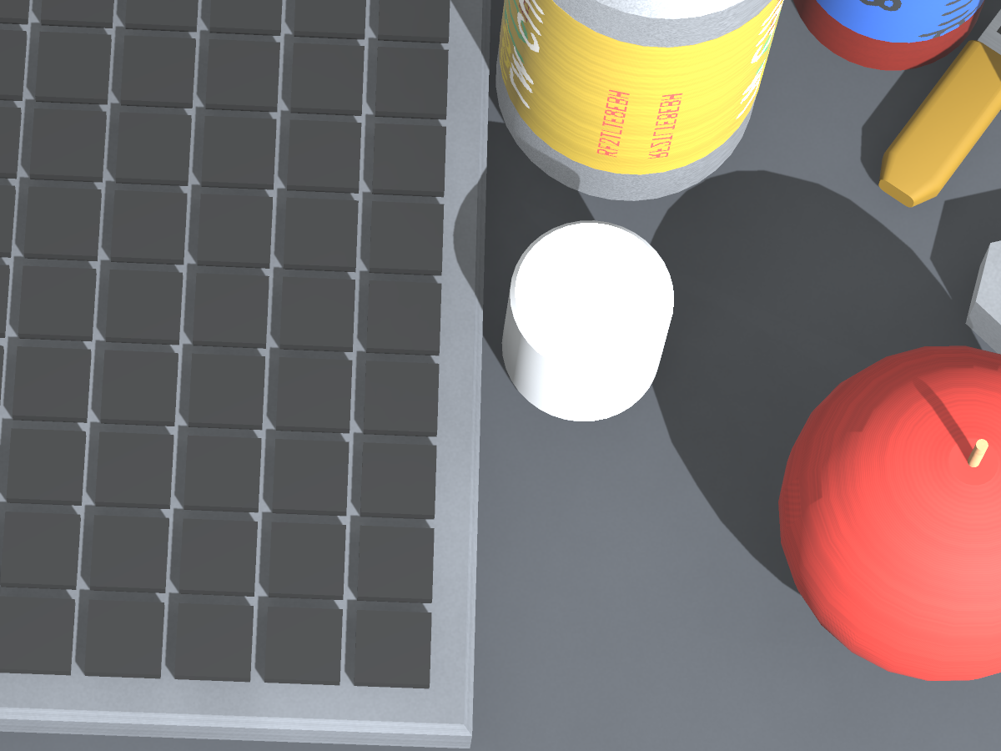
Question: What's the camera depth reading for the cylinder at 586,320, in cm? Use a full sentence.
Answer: The estimated depth of the cylinder at 586,320 from the camera is 83.2 cm.

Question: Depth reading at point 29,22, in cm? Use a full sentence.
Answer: Point 29,22 is at a depth of 87.0 cm.

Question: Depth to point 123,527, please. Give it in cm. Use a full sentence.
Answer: The image puts point 123,527 at a depth of 82.5 cm.

